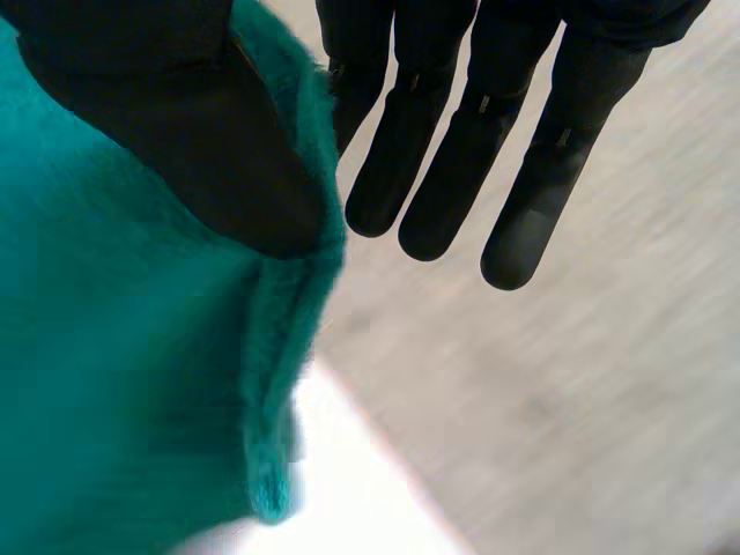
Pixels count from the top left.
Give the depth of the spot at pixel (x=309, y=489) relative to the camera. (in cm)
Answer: From where the picture was taken, the spot at pixel (x=309, y=489) is about 27.3 centimeters away.
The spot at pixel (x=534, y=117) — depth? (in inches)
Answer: In this image, the depth of the spot at pixel (x=534, y=117) is roughly 17.5 inches.
